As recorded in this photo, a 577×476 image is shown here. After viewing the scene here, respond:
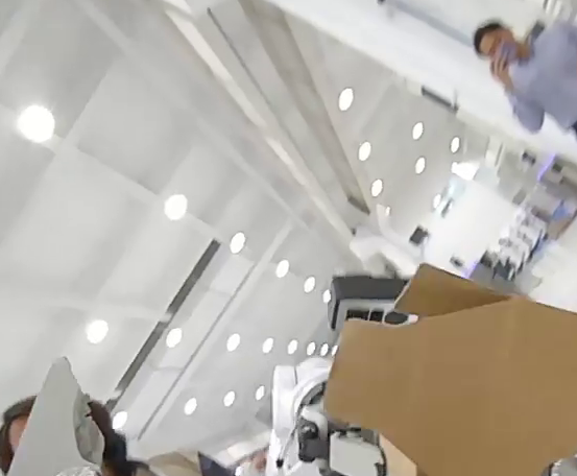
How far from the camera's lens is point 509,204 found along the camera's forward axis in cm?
532.7

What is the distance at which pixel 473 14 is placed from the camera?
2988 millimetres

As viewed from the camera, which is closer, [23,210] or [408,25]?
[408,25]

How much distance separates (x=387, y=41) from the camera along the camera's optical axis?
3221mm

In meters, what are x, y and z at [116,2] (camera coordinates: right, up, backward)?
(-1.183, 1.554, -3.831)

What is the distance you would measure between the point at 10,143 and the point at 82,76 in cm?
67.3

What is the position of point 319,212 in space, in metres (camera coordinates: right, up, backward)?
(0.306, 0.236, -6.136)

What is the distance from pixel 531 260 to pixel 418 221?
1347 millimetres

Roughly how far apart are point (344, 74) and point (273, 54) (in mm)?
726

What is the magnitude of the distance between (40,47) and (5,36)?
238 millimetres

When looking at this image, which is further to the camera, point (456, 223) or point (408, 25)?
point (456, 223)

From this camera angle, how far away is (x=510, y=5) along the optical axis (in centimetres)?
294.9

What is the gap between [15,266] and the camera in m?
3.86

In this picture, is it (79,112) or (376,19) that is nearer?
(376,19)

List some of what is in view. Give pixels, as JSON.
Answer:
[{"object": "carton", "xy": [518, 410]}]

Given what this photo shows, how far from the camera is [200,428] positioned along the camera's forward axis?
5.78 meters

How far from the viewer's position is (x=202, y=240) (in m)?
5.05

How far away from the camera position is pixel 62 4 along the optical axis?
3.61 meters
